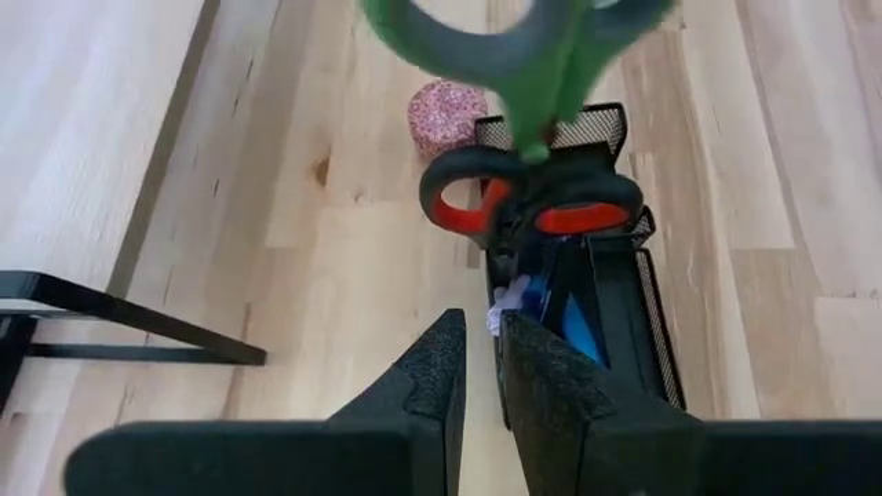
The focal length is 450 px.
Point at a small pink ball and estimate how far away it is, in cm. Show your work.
Pixel: (448, 104)
Edge pixels: (410, 130), (484, 99)
Size in the image = √((484 − 410)² + (130 − 99)²) = 80 px
Physical size ≈ 6.3 cm
Depth = focal length × physical size / size in the image = 450 × 6.3 / 80 = 35.4 cm
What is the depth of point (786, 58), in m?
0.369
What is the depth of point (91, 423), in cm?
32.4
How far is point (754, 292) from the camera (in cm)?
30.5
